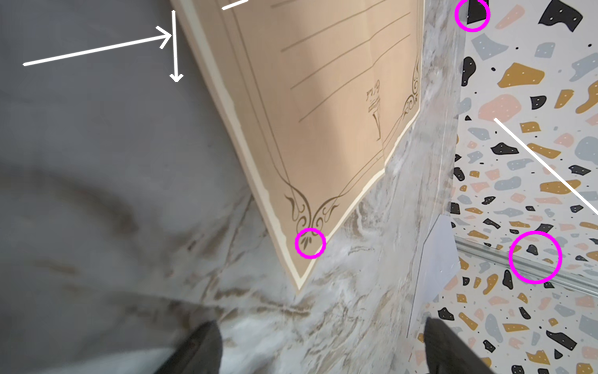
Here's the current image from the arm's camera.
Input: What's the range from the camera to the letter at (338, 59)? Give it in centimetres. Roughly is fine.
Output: 12 cm
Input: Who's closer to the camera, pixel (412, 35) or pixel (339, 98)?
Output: pixel (339, 98)
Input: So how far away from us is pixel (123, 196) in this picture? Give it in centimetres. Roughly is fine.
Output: 7 cm
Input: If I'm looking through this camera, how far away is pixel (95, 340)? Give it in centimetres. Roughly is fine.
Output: 7 cm
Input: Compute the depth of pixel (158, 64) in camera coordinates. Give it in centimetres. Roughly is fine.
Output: 7 cm
